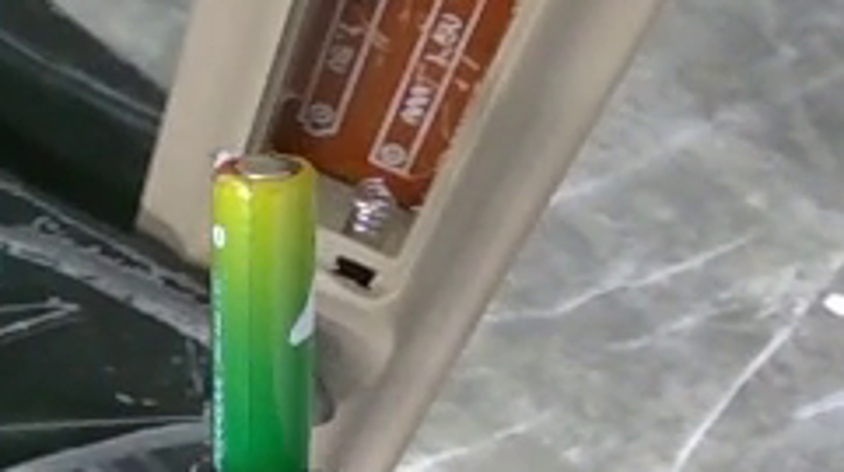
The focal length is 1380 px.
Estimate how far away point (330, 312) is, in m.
0.18
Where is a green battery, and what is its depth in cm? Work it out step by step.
Pixel: (260, 316)
Edge pixels: (211, 363), (313, 363)
Span in pixels = 313 - 211 = 102 px
Real span ≈ 1.0 cm
Distance from the camera = focal length × real span / span in pixels = 1380 × 1.0 / 102 = 13.5 cm
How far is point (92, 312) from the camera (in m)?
0.19
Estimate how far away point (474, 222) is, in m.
0.17
